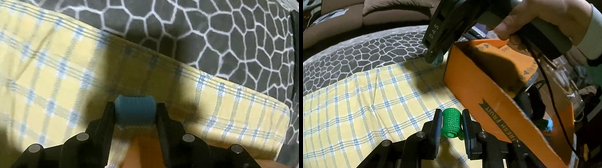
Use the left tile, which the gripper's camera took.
1. I need the width of the blue roll seen at (135, 110).
1.1 inches
2. Tell me how far into the scene the blue roll seen at (135, 110) sits, measured from the camera.
4.3 inches
